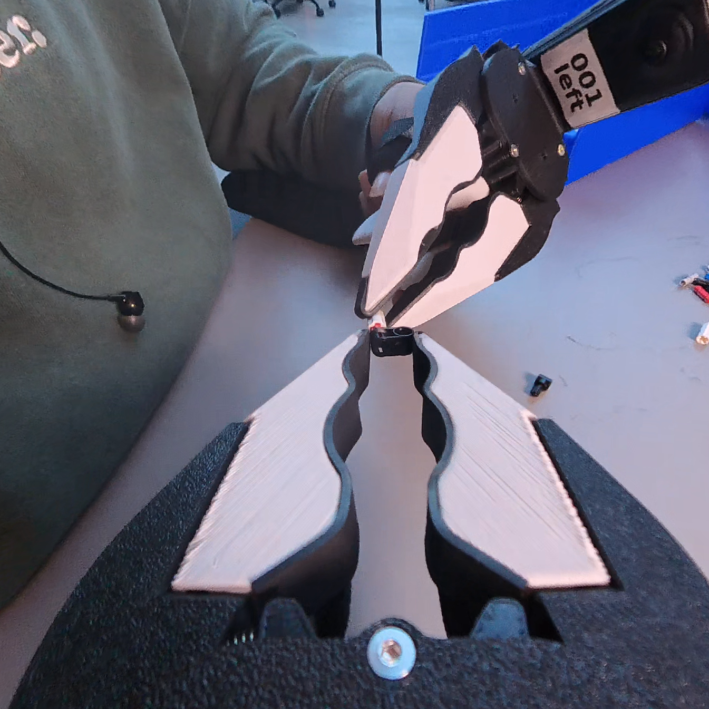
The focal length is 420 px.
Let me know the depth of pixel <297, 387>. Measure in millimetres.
108 mm
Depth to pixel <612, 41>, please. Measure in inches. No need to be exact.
7 in
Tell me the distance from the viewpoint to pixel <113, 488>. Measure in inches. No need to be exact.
9 in
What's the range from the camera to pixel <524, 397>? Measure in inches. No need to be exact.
9 in
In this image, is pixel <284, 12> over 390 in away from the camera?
no
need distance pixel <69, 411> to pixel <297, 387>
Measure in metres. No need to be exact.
0.16 m
